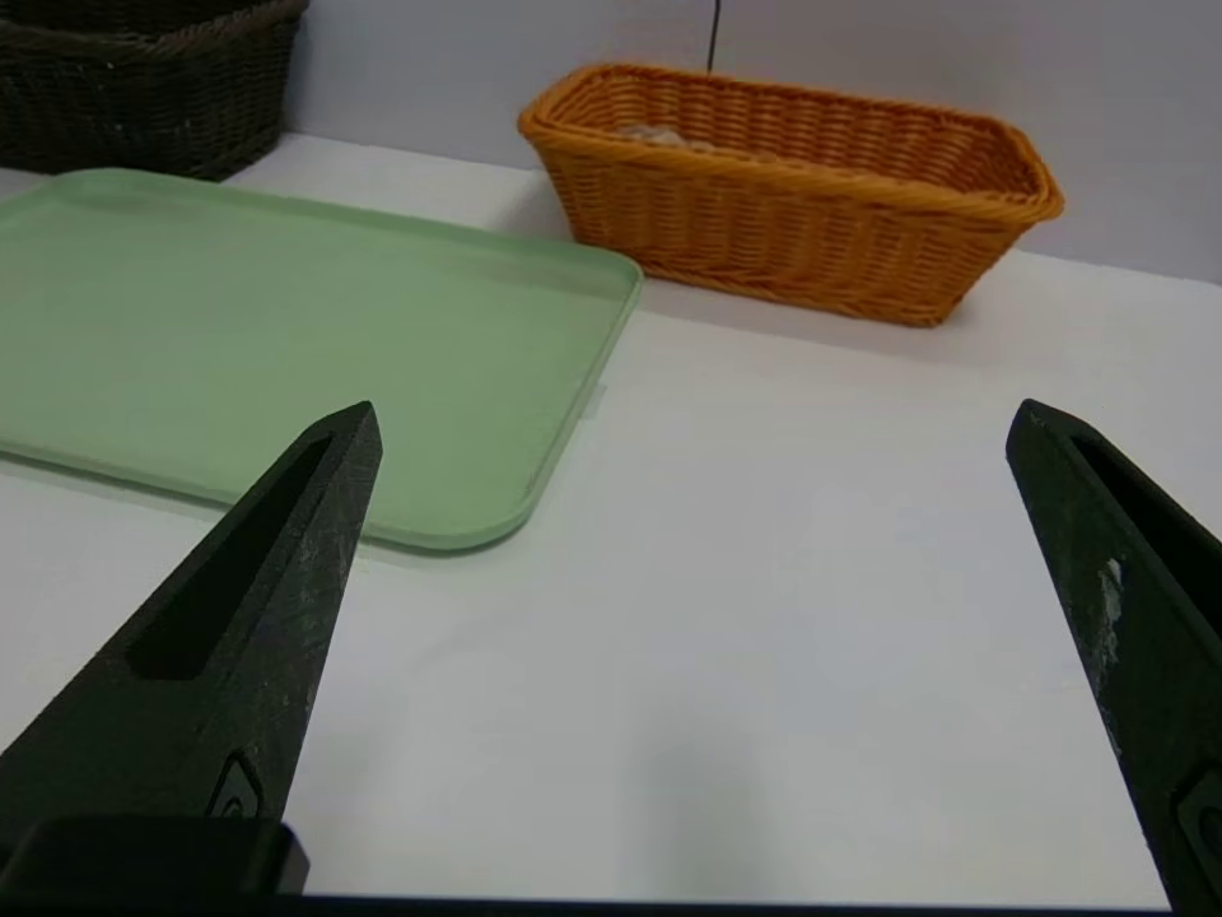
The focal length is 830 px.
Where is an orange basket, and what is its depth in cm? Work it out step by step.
Location: (817, 222)
Opposite edges: (542, 160), (1023, 230)
Apparent size = √((1023 − 542)² + (230 − 160)²) = 486 px
True size ≈ 25.2 cm
Distance = focal length × true size ÷ apparent size = 830 × 25.2 ÷ 486 = 43.0 cm
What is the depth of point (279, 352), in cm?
38.7
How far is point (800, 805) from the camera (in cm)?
22.9
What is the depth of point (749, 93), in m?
0.56
